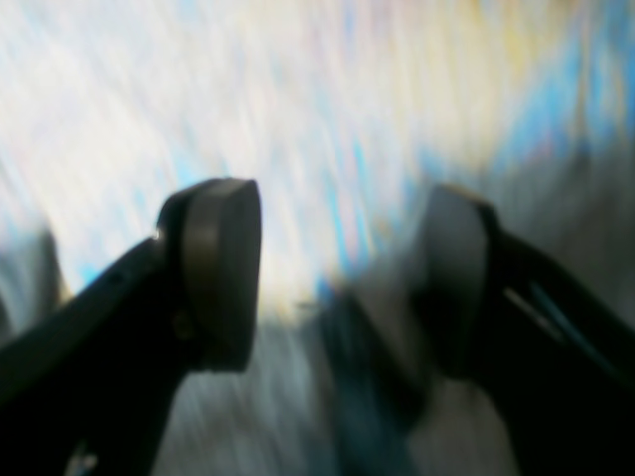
Prompt: Is point 307,121 nearer than 61 centimeters to the camera or not? (Y/N)
Response: Y

Prompt: Is point 318,231 nearer than 60 centimeters to the camera or not? (Y/N)
Response: Y

Prompt: Is point 293,309 nearer than 8 centimeters to the camera or not? (Y/N)
Response: N

Prompt: Is point 344,372 nearer than 30 centimeters to the camera or not? (Y/N)
Response: Y

Prompt: Is point 102,39 nearer than 22 centimeters to the camera or not? (Y/N)
Response: N

Prompt: Is point 514,214 nearer than 10 centimeters to the camera or not? (Y/N)
Response: N

Prompt: Less than 75 centimeters from the camera: is that where point 367,7 is? (Y/N)
Response: Y

